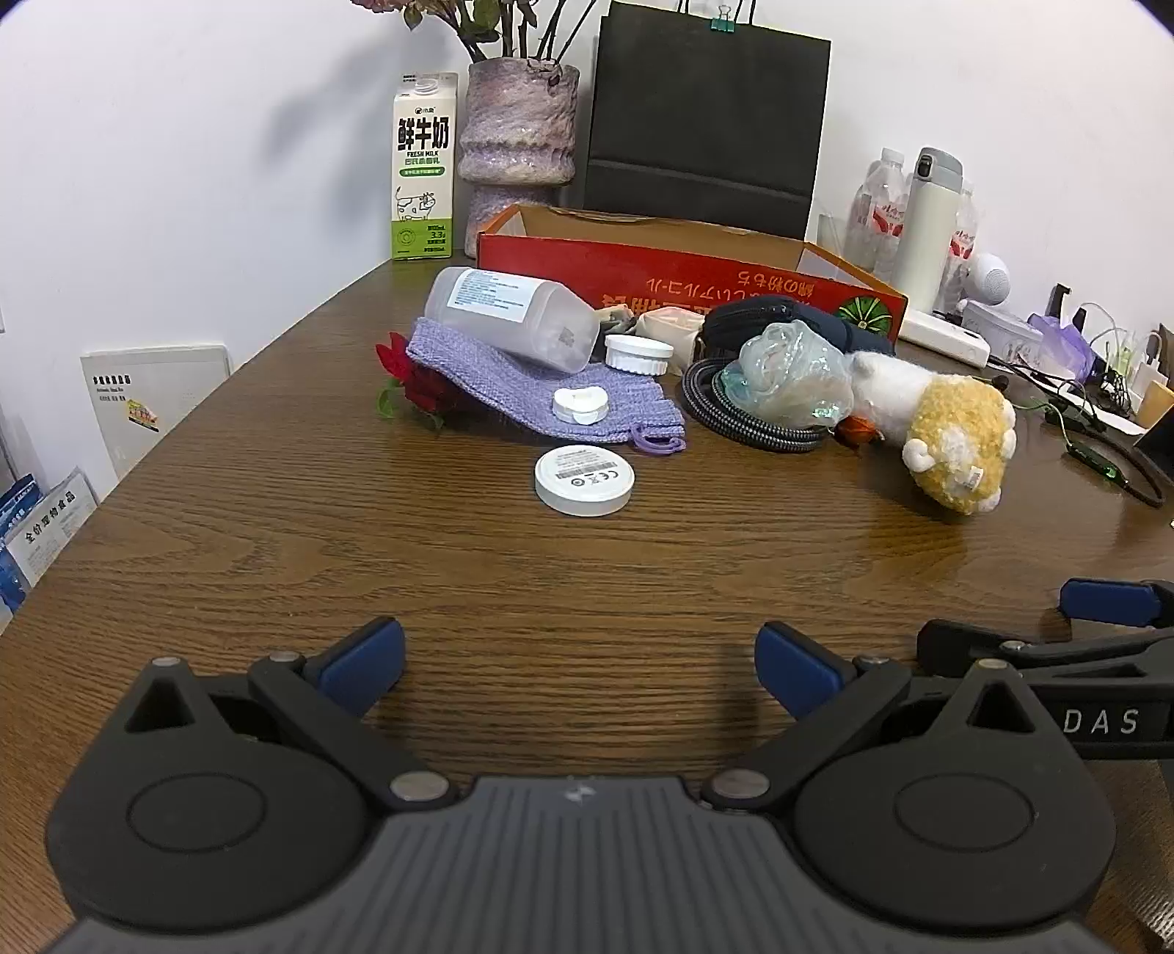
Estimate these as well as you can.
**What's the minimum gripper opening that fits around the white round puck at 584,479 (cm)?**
4.0 cm wide.

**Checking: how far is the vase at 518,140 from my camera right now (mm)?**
Looks like 490 mm.

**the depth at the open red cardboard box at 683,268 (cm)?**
The depth is 35.1 cm.

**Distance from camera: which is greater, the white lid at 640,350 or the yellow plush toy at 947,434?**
Looks like the white lid.

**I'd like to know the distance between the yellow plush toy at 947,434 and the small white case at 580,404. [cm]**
I get 17.9 cm.

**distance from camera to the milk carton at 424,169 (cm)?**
That's 53.3 cm.

